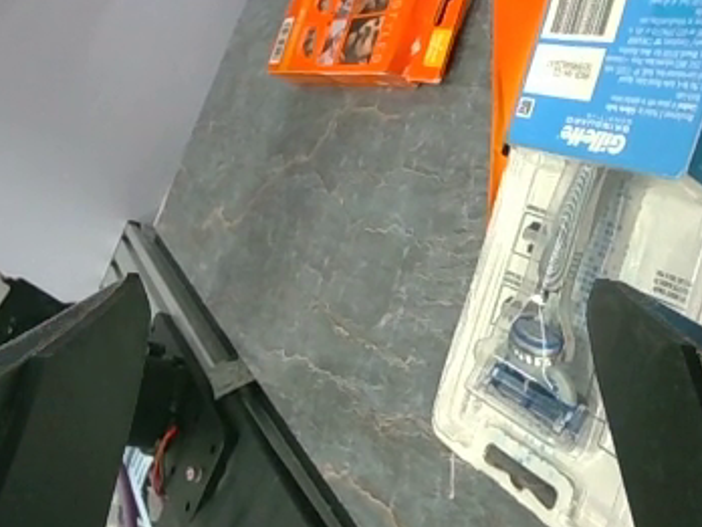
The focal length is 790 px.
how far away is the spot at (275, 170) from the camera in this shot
about 56.4 cm

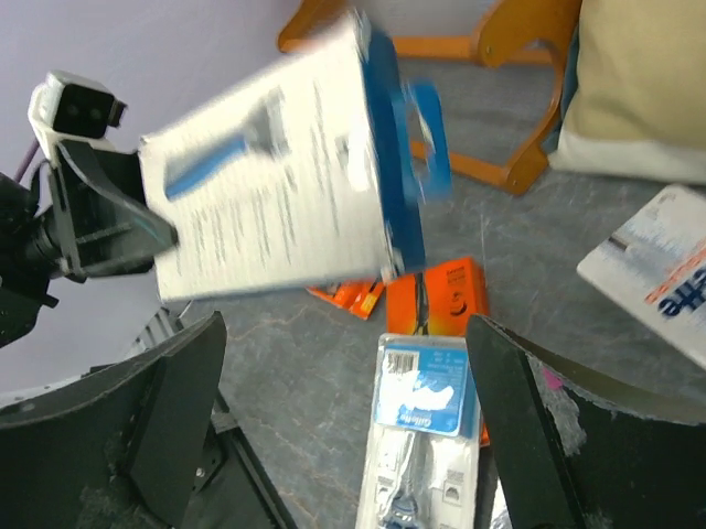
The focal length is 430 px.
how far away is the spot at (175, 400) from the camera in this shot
about 10.7 cm

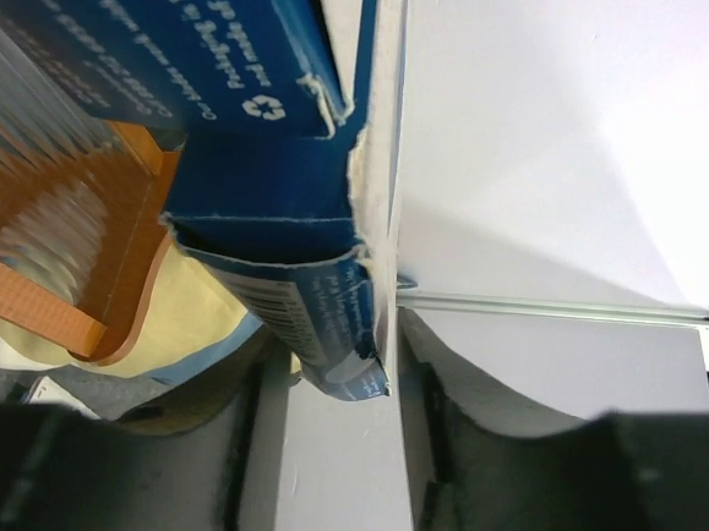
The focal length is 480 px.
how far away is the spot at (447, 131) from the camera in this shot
about 49.9 cm

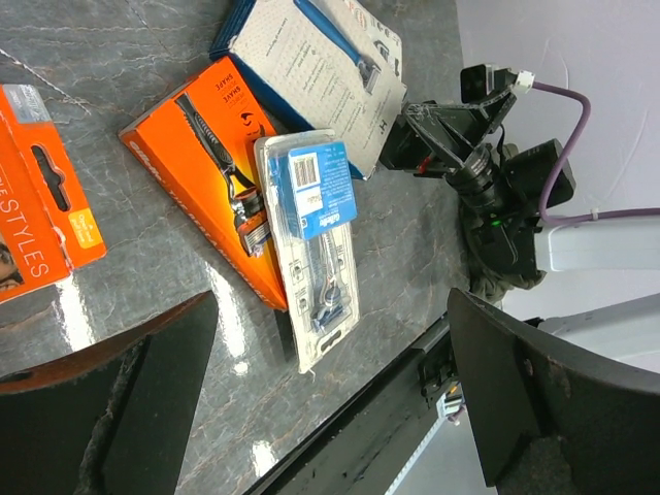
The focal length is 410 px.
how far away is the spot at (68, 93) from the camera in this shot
about 23.0 cm

